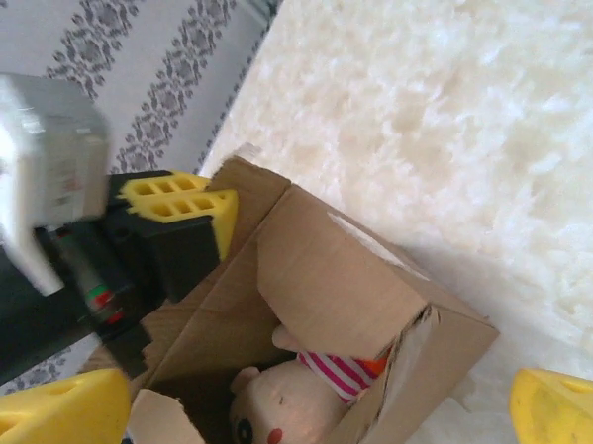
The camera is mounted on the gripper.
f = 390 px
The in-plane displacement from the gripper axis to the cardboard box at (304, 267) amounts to 8 mm to the left and 47 mm down.
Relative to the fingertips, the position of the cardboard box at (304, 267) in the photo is higher.
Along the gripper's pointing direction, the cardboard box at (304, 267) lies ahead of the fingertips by 142 mm.
